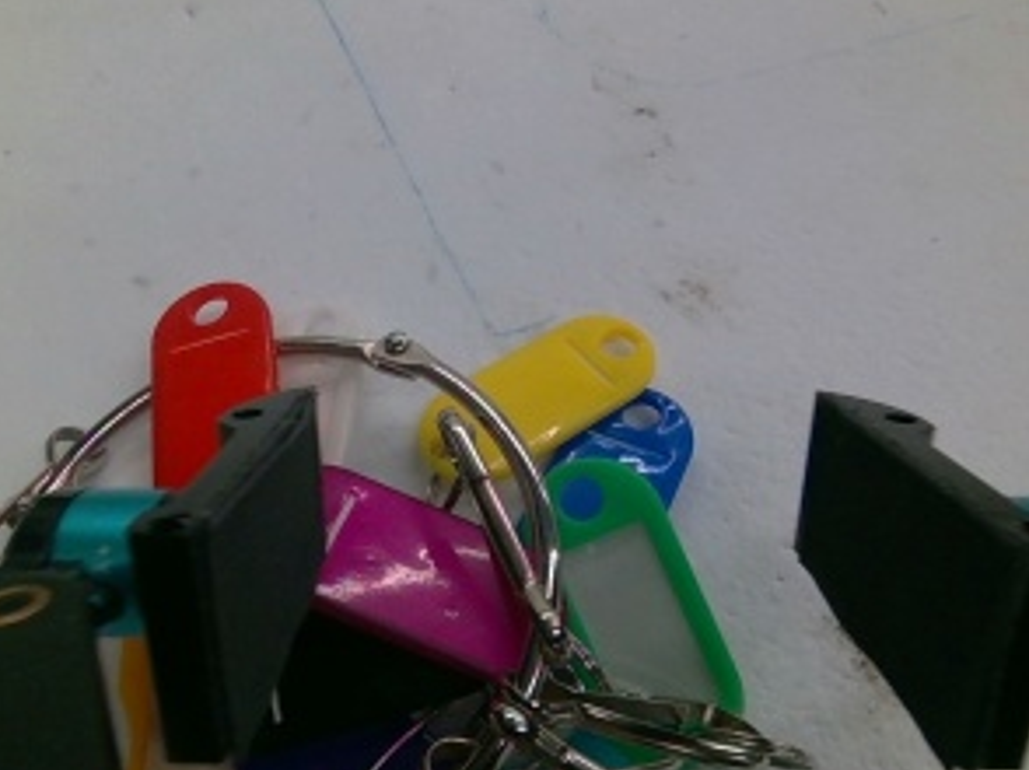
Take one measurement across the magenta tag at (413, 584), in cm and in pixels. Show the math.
Real size: about 1.9 cm
Endpoints: (391, 638), (444, 513)
Size in pixels = sqrt((444 - 391)^2 + (638 - 513)^2) = 136 px
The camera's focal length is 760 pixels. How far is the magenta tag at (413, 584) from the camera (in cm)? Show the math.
Distance = focal length * real size / size in pixels = 760 * 1.9 / 136 = 10.6 cm
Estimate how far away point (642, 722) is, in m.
0.10
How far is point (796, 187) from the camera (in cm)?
17.6
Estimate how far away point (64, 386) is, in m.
0.14
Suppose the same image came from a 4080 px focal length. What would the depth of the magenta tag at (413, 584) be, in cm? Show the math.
Distance = focal length * real size / size in pixels = 4080 * 1.9 / 136 = 57.0 cm
